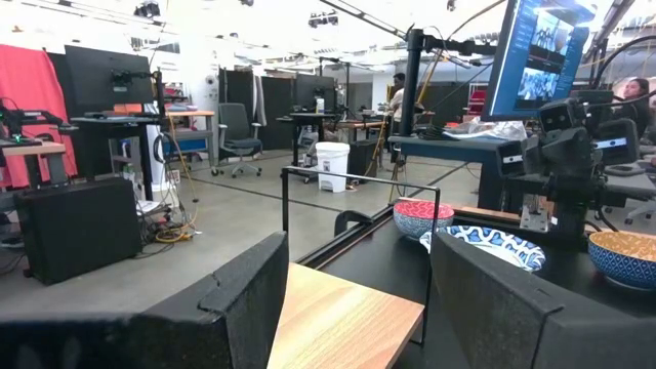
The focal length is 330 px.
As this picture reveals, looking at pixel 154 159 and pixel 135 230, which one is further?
pixel 154 159

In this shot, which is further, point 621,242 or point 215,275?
point 621,242

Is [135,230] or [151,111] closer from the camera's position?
[135,230]

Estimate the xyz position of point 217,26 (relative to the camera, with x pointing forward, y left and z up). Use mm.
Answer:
(5468, 1876, 2686)

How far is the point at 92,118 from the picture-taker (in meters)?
2.772

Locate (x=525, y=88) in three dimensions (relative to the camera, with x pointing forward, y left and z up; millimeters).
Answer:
(1037, -612, 313)

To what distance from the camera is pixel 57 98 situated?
3367mm

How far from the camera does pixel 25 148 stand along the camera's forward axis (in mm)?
2043

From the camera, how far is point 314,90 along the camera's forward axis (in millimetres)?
5118

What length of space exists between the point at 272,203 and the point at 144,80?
1.785 metres

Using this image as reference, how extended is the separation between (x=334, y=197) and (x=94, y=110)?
2.591 metres

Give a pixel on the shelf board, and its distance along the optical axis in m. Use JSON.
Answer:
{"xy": [349, 323], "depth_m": 0.348}

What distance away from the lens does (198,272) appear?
2.280 metres

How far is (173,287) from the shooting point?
2081 millimetres

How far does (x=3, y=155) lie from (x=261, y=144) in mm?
3730

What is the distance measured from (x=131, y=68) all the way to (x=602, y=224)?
337.3cm

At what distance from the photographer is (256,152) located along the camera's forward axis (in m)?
5.459

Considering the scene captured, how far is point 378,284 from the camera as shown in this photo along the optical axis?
1.641ft
